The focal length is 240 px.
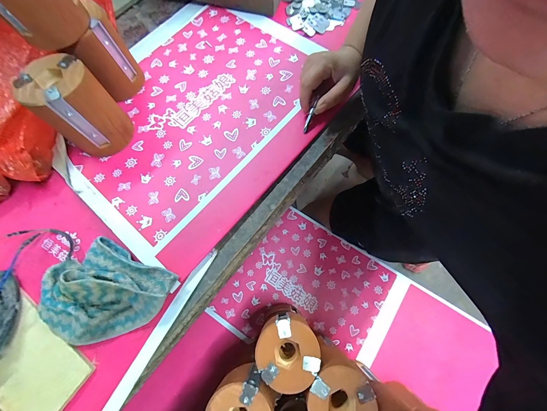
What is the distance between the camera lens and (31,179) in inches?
12.47

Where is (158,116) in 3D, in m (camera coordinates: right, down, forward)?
(-0.177, -0.137, 0.372)

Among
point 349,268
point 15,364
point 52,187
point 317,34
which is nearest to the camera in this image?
point 15,364

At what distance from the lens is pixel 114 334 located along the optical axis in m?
0.270

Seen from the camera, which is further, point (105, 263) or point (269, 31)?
point (269, 31)

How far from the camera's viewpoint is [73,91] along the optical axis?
0.263 meters

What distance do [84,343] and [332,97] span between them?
41.4 cm

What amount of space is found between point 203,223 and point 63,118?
0.655 ft

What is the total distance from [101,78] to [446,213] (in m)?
0.451

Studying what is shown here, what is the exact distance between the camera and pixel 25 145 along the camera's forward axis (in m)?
0.319

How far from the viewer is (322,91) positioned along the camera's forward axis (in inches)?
13.01

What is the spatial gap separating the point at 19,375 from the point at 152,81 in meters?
0.413

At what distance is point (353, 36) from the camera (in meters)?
0.342

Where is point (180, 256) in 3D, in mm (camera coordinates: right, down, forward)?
(-114, 62, 294)

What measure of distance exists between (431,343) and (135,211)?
22.40 inches

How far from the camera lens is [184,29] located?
16.97 inches

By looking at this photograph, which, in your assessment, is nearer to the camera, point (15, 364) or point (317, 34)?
point (15, 364)

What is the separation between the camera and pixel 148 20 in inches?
17.78

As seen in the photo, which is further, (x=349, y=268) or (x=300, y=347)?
(x=349, y=268)

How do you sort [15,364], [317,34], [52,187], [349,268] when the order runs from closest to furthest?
1. [15,364]
2. [52,187]
3. [317,34]
4. [349,268]

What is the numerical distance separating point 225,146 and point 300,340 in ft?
0.900

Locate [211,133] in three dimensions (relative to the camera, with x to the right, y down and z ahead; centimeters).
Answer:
(-9.2, -10.7, 35.7)

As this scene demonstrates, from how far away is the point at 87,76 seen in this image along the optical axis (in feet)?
0.904
